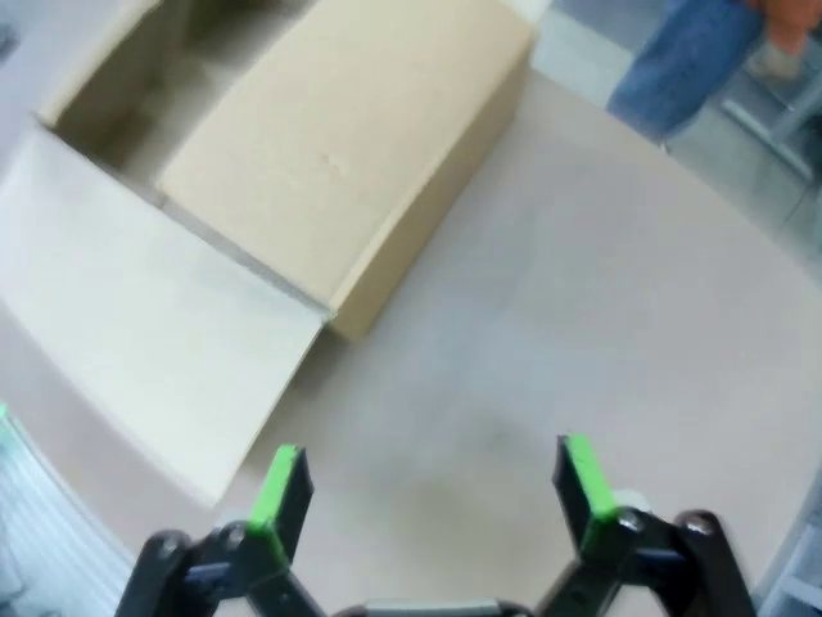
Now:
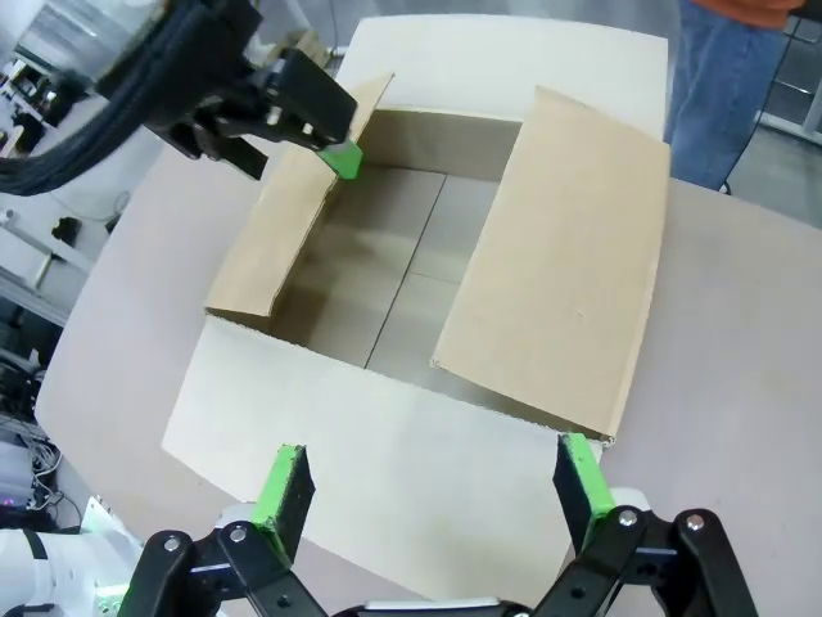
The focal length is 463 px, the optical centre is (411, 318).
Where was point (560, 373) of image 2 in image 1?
[289, 223]
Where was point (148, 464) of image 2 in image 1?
out of view
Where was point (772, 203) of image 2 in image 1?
[710, 185]
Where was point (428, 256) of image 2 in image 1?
hidden
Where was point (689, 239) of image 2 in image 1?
[549, 147]
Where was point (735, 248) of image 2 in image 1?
[603, 174]
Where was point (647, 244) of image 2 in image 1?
[453, 115]
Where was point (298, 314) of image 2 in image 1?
[130, 138]
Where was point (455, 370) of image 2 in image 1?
[178, 195]
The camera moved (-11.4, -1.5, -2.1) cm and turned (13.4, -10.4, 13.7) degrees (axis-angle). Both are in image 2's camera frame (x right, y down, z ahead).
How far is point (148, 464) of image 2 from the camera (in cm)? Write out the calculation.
In image 1: out of view, so can't triangulate
Depth ≈ 47.2 cm
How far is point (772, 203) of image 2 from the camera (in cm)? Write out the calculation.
In image 1: (710, 185)
Lens distortion: too large to triangulate
Depth ≈ 118.6 cm
